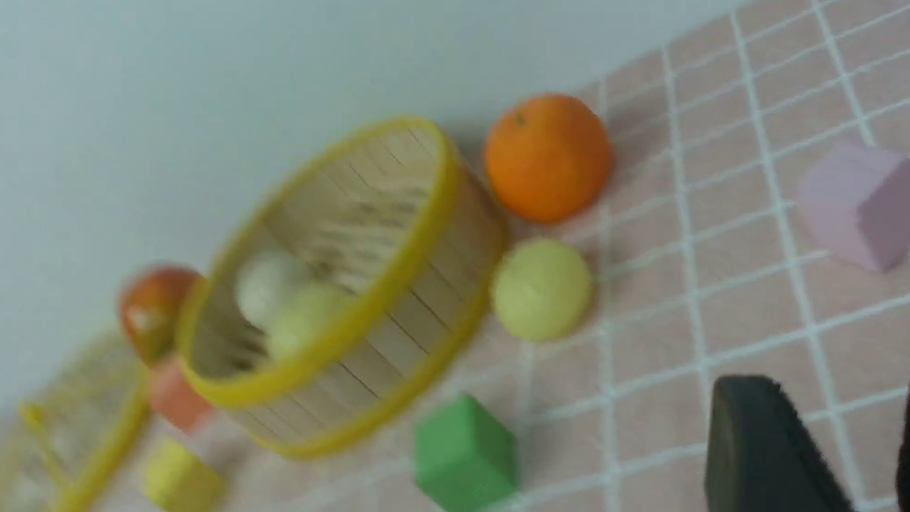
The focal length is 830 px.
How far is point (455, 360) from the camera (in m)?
0.480
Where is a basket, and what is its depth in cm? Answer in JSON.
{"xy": [383, 214], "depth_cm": 53.5}
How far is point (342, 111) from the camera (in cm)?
60.1
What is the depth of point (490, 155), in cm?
49.3
